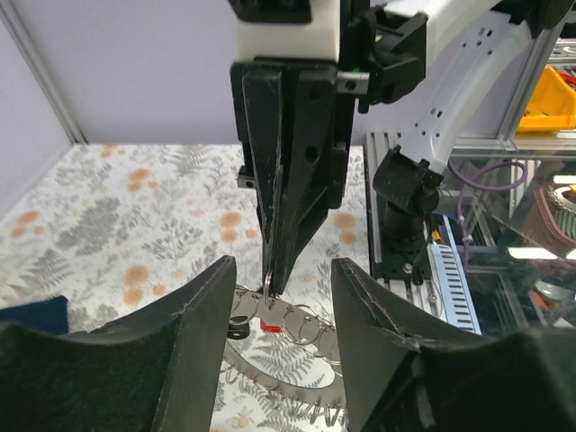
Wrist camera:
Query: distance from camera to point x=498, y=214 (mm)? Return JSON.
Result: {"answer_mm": 601}
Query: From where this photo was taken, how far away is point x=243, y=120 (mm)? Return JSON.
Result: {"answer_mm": 209}
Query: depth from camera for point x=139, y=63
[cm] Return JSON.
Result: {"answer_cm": 75.3}
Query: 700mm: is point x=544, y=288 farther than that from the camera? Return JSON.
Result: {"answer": false}
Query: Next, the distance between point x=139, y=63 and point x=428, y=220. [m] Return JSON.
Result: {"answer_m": 0.677}
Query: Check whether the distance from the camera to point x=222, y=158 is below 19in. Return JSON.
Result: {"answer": false}
